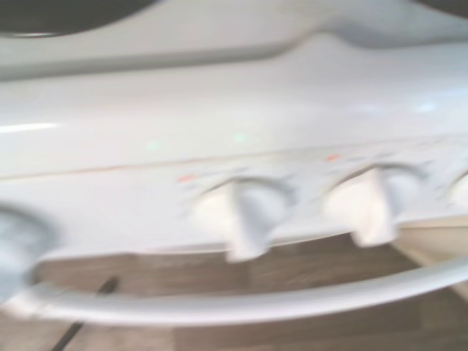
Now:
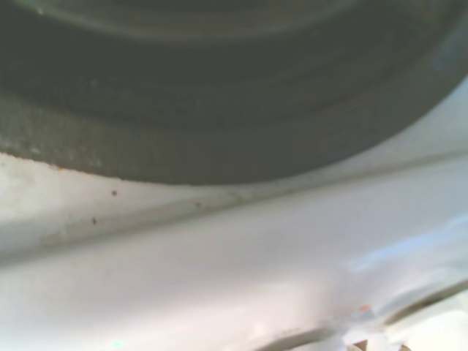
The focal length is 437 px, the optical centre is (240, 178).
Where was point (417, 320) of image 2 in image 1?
out of view
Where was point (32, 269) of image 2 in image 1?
[424, 50]
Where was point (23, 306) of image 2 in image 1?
[420, 67]
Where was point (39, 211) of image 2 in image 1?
[412, 31]
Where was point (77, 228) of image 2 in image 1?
[431, 42]
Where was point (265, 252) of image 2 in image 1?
out of view
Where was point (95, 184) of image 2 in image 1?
[442, 20]
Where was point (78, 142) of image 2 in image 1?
out of view
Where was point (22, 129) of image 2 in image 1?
out of view
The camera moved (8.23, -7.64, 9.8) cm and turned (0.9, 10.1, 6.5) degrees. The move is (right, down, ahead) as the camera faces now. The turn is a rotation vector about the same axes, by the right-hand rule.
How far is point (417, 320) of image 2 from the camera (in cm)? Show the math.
Same point in image 1: out of view, so can't triangulate
Depth by eye ≈ 16.3 cm
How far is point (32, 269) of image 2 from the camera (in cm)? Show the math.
Same point in image 1: (424, 50)
Lens distortion: small
Without the rotation = (424, 50) rotated by (-0.9, -10.1, -6.5) degrees = (324, 49)
Parallax in x = 324 - 32 = 292 px
Pixels from centre = 324 - 240 = 84 px
Depth = (focal length · move right - pixels from centre · move ahead) / parallax = (437 · 8.23 - 84 · 9.8) / 292 = (3596.51 - 823.2) / 292 = 2773.31 / 292 = 9.5 cm
